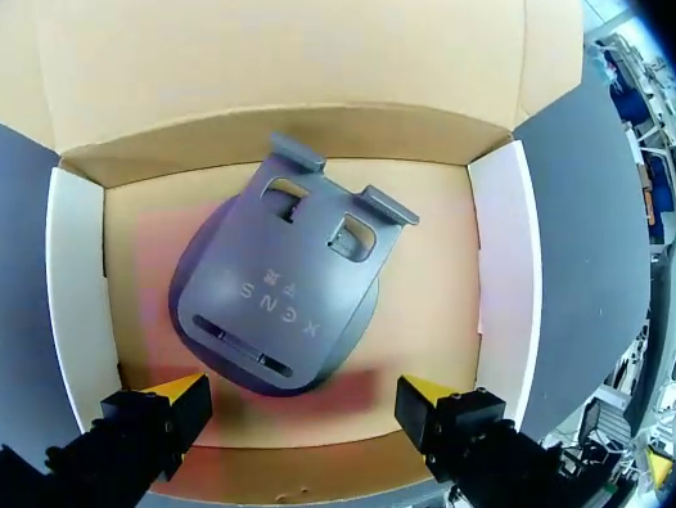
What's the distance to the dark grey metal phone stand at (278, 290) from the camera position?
Estimated at 8.9 centimeters.

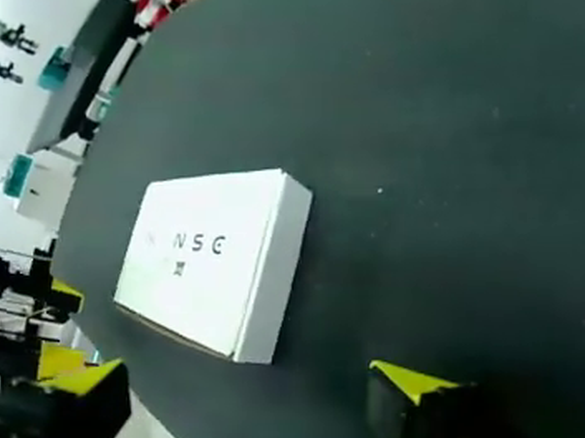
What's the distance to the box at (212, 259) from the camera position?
Estimated at 28.6 centimeters.

